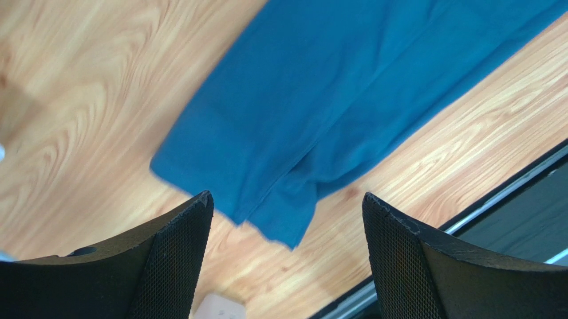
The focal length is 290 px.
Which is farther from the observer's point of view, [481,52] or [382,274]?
[481,52]

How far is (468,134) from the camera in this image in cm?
31.4

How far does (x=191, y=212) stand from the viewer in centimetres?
11.6

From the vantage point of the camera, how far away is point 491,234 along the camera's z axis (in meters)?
0.364

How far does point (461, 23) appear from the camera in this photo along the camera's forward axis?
270 millimetres

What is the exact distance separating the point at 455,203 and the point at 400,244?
30.0 cm

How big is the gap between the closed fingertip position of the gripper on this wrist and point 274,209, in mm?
172

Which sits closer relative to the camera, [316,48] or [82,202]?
[316,48]

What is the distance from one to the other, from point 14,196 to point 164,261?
1.105ft

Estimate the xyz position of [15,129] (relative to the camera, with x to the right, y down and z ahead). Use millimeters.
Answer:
(-271, -33, 283)

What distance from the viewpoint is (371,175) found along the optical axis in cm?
32.6

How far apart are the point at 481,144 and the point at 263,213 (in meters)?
0.255

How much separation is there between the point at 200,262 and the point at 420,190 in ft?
0.934

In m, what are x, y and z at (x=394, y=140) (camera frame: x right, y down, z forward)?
(0.114, -0.023, 0.307)

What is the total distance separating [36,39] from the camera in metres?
0.256

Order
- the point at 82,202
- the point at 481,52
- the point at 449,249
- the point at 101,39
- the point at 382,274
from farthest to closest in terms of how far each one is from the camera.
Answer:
1. the point at 82,202
2. the point at 481,52
3. the point at 101,39
4. the point at 382,274
5. the point at 449,249

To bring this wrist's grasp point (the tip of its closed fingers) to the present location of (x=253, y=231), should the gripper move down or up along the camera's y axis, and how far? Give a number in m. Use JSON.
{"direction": "down", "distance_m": 0.063}

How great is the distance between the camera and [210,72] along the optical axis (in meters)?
0.275

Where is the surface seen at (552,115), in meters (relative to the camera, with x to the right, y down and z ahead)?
(0.289, -0.052, 0.312)

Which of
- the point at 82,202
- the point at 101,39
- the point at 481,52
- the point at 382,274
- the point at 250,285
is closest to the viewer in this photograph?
the point at 382,274

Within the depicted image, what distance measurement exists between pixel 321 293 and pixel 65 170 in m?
0.339

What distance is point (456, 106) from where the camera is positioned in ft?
0.991

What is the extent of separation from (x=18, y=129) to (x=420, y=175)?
42.5cm

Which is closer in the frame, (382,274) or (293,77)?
(382,274)

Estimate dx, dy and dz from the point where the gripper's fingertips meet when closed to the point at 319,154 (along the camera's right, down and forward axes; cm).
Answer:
(3.4, -2.7, 15.6)

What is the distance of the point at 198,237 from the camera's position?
124mm

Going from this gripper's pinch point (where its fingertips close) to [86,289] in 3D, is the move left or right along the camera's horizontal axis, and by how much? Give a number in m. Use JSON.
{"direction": "left", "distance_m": 0.039}
